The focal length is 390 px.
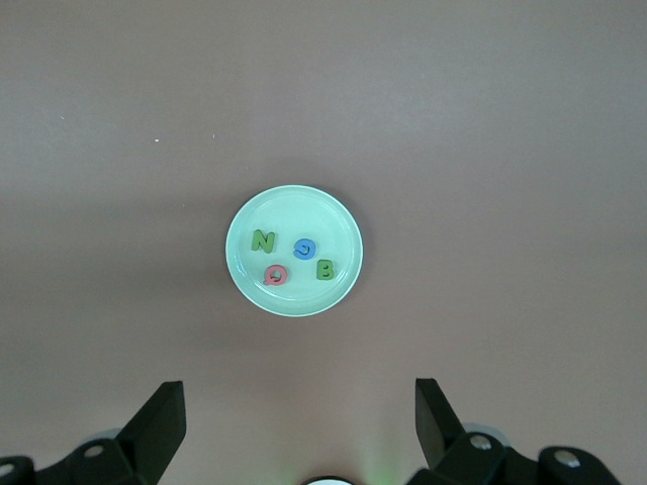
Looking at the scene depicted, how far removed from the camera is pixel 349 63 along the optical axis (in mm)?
528

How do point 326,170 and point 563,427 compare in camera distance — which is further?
point 563,427

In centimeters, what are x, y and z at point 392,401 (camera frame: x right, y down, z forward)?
(11.3, 26.5, 65.5)

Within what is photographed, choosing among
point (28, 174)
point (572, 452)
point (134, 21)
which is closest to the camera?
point (572, 452)

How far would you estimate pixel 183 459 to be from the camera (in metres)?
0.686

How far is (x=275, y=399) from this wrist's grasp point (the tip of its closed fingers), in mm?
536

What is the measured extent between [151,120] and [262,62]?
0.579ft

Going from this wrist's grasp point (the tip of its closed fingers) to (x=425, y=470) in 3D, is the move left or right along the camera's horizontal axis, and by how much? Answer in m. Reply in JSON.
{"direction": "right", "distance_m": 0.032}

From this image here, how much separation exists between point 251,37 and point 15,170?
392 millimetres

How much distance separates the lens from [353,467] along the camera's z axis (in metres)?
0.688

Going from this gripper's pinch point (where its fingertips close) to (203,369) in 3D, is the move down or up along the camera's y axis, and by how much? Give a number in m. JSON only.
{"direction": "down", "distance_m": 0.146}

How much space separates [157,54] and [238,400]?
0.543 metres

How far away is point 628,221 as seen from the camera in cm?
57.9

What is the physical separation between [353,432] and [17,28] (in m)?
0.779

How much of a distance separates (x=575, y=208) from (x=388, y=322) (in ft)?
1.072

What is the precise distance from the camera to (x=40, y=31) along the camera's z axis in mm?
519

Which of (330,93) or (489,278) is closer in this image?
(330,93)

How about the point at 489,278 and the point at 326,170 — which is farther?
the point at 489,278

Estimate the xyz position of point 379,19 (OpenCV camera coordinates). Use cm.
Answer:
(7.1, -29.8, 51.5)

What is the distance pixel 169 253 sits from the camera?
593 millimetres

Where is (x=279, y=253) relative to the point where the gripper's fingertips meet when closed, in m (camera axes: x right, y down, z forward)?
(-0.059, -0.046, 0.424)

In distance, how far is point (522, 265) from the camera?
597 millimetres

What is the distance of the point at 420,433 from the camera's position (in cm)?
14.1

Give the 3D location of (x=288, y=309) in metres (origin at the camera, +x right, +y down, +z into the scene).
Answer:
(-0.056, 0.100, 0.594)

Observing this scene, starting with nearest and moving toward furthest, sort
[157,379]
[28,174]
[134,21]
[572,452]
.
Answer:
[572,452] < [134,21] < [28,174] < [157,379]

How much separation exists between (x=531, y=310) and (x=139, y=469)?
0.630 m

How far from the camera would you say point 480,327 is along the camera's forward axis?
0.622 meters
